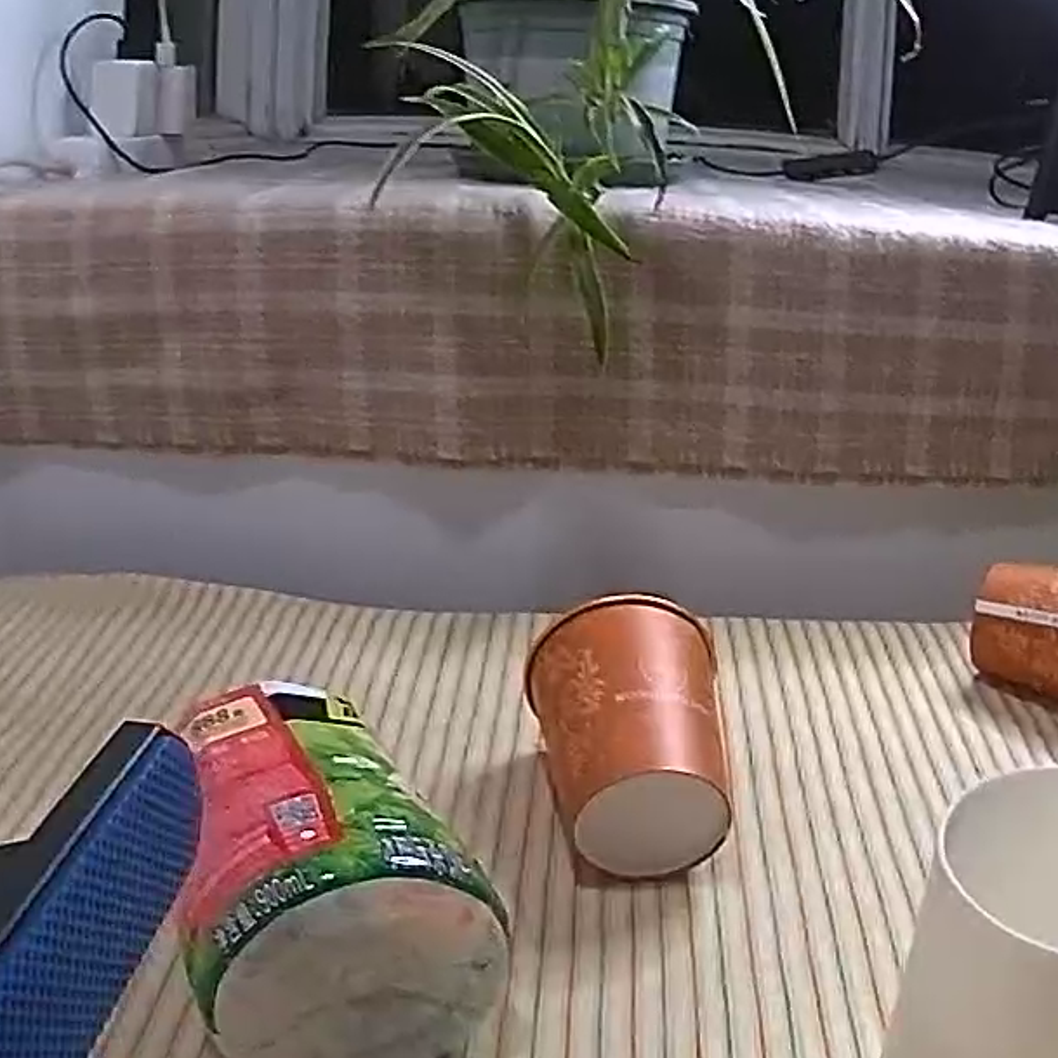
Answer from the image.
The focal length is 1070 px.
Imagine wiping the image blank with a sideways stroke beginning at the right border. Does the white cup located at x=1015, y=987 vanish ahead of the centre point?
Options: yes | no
yes
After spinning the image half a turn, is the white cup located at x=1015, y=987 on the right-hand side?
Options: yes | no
no
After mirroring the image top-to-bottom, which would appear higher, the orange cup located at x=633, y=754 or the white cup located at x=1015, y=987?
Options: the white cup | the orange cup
the white cup
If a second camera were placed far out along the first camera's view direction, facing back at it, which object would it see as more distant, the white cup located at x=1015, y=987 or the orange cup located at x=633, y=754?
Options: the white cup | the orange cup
the white cup
